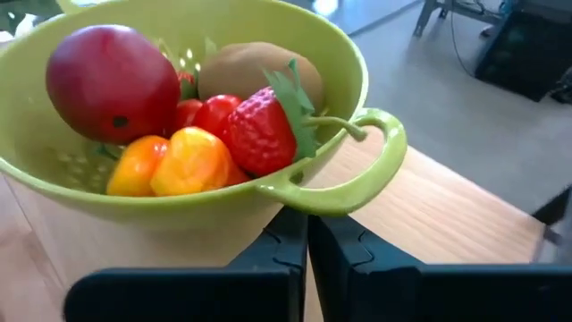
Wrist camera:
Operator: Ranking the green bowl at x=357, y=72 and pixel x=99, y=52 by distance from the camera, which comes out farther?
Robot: The green bowl at x=357, y=72
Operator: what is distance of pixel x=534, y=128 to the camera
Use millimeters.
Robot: 1824 mm
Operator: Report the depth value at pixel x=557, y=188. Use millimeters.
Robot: 1506 mm
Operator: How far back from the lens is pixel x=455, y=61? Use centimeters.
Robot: 232.2 cm
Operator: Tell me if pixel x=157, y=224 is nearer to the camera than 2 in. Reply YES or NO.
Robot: NO
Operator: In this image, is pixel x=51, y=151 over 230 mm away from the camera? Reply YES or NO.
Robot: NO
